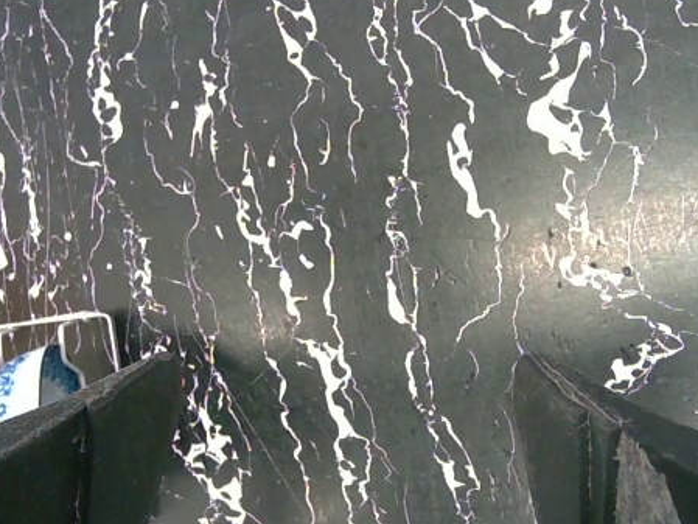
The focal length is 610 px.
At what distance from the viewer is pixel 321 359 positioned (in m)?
0.372

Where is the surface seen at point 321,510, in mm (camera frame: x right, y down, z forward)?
(-17, 153, 370)

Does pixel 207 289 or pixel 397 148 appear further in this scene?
pixel 207 289

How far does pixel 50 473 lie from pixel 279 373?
11.84 inches

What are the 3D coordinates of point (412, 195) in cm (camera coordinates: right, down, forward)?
(3.6, -3.8, 34.8)

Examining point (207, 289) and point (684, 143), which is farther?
point (207, 289)

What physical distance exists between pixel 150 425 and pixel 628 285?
0.246 m

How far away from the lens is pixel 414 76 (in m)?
0.349

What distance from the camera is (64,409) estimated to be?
102 mm

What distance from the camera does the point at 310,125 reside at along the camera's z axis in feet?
1.244

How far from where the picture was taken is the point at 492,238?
32.6 cm

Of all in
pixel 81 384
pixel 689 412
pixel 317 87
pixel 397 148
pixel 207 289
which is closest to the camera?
pixel 689 412

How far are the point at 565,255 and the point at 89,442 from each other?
26.1 cm

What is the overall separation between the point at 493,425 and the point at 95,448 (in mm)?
258

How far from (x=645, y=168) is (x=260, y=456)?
11.09 inches

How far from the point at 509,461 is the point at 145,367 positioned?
0.244m

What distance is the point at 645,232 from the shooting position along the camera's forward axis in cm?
29.1

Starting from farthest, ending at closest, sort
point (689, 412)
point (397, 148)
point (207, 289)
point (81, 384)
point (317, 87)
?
point (81, 384)
point (207, 289)
point (317, 87)
point (397, 148)
point (689, 412)

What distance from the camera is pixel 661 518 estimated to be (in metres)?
0.074

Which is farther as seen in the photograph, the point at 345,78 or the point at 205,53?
the point at 205,53

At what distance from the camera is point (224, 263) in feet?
1.333

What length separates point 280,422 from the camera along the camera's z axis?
15.12 inches

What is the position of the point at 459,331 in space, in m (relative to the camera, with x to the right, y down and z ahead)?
(0.061, 0.039, 0.333)
